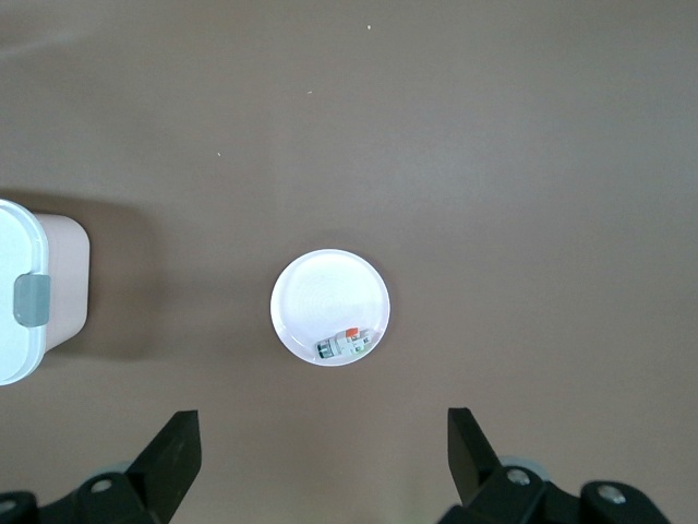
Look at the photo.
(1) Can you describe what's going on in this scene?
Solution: A camera looks down at a plain grey-brown surface with a round white dish near the middle, holding a small white item with an orange part. A pale lidded container is partly visible at the left edge. Two black gripper fingers reach in from the bottom.
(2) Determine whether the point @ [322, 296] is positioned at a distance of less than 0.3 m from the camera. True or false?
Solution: false
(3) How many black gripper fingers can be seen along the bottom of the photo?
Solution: There are two black gripper fingers.
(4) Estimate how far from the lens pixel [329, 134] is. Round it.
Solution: 0.64 m
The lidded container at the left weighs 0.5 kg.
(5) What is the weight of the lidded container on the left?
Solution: It weighs 0.5 kg.
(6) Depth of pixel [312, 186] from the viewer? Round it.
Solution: 0.65 m
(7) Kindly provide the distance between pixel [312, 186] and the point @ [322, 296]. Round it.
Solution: 0.17 m
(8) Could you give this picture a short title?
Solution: Small Part on a Round Dish
